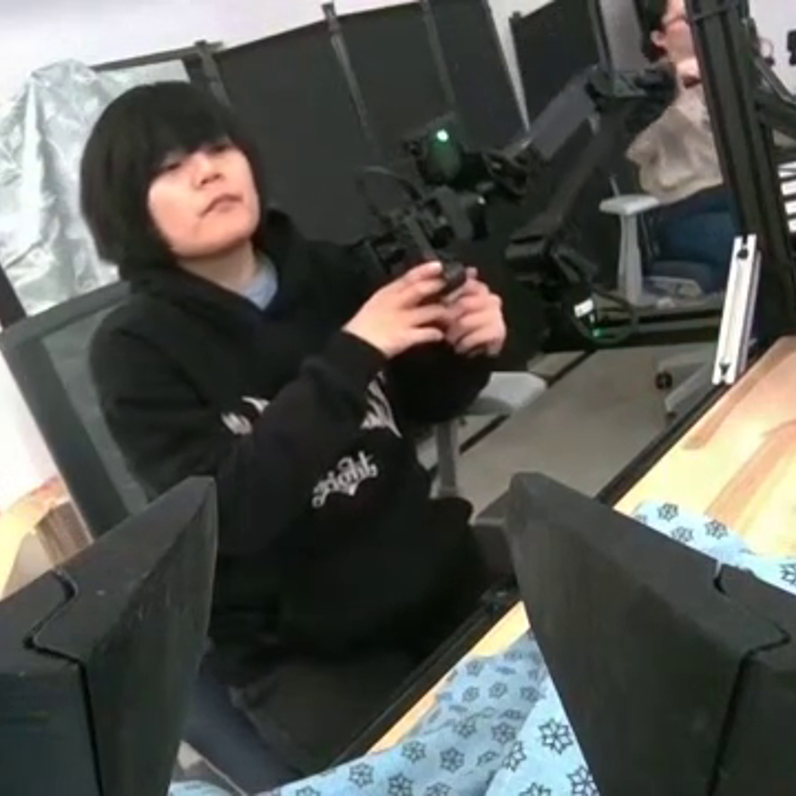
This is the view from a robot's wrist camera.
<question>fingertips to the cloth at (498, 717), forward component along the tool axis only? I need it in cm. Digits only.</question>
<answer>15.0</answer>
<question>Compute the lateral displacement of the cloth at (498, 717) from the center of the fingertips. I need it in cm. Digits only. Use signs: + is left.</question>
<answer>-7.2</answer>
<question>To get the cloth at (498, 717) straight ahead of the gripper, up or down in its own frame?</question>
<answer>down</answer>
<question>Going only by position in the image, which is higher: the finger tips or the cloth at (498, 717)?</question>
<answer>the finger tips</answer>
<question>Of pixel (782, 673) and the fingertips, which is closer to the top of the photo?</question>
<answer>the fingertips</answer>
